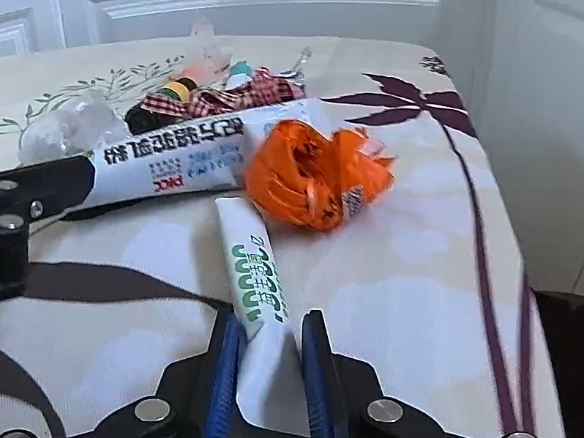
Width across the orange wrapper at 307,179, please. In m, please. 0.033
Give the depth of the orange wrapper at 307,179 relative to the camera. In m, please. 0.162
